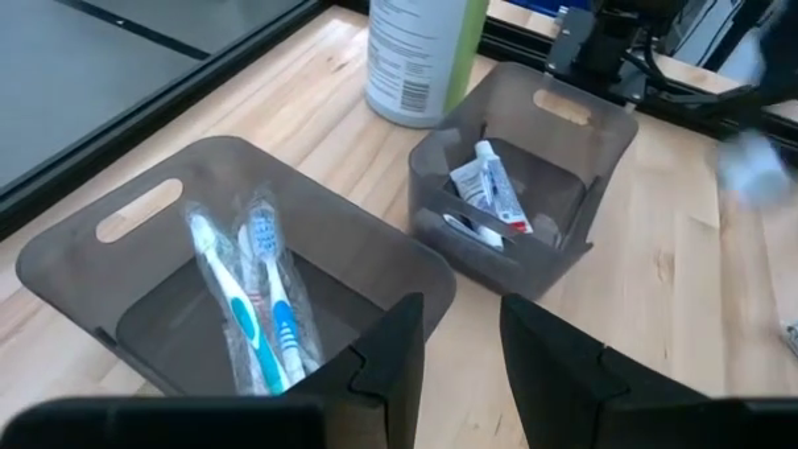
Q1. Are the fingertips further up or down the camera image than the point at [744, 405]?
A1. up

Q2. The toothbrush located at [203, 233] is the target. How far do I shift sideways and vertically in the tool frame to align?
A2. left 6.0 inches and down 1.3 inches

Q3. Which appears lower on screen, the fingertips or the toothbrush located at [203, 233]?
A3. the fingertips

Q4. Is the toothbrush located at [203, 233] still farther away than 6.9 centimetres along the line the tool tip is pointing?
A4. yes

